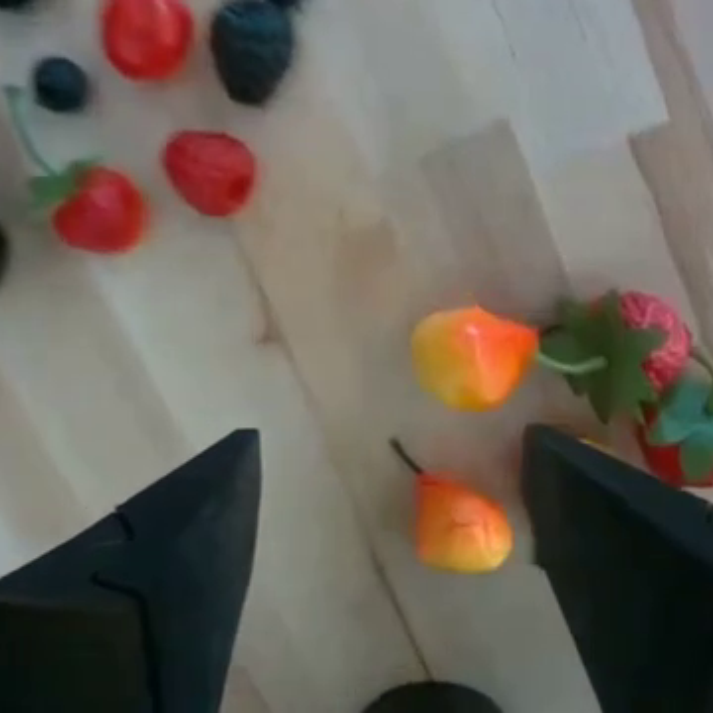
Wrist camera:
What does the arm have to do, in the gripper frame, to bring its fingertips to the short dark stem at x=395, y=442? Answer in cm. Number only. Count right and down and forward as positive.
(0.6, 4.6, 9.4)
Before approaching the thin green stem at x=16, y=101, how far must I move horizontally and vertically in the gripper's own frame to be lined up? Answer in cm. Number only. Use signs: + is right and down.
(-10.8, -5.9)
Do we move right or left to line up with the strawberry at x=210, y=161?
left
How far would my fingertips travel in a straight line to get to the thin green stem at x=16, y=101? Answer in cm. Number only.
16.3
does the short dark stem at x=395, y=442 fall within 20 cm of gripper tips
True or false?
true
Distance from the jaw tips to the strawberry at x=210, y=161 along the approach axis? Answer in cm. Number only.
8.8
